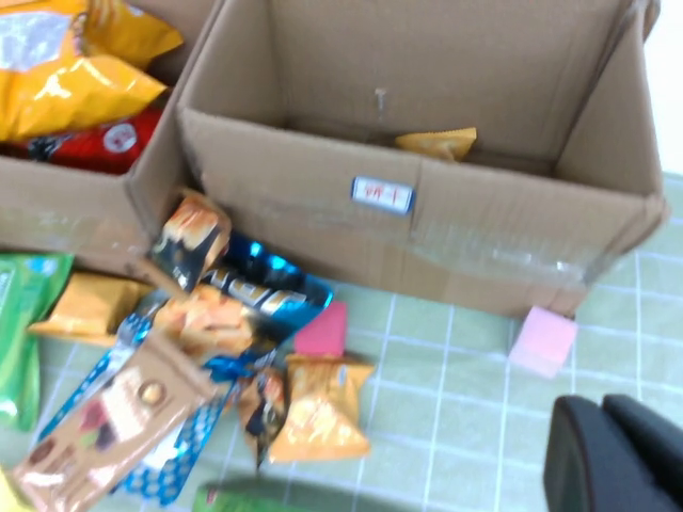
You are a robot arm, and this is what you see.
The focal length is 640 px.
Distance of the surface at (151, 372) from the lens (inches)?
The depth of the surface at (151, 372) is 17.5 inches.
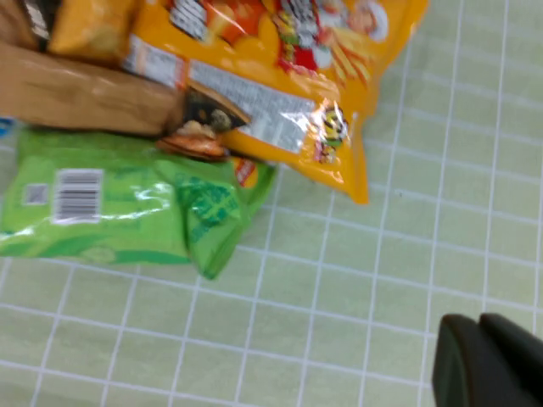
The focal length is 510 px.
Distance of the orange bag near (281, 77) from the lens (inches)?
The depth of the orange bag near (281, 77) is 15.6 inches.
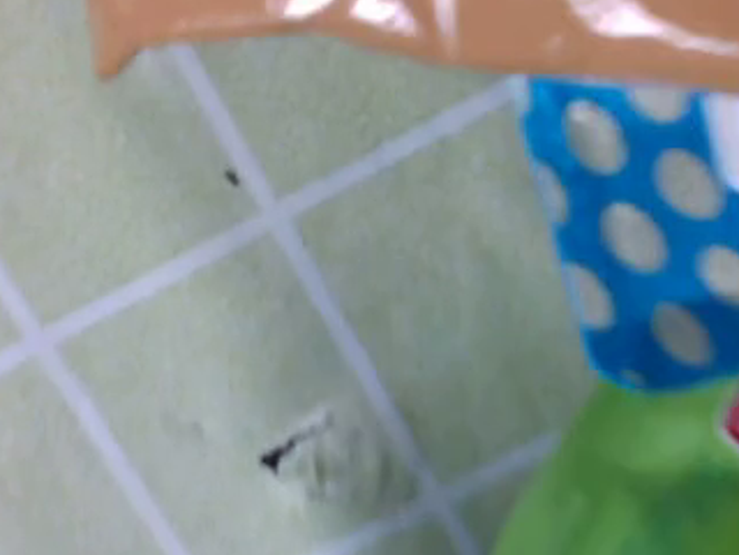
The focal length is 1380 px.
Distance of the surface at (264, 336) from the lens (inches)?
The depth of the surface at (264, 336) is 8.0 inches.
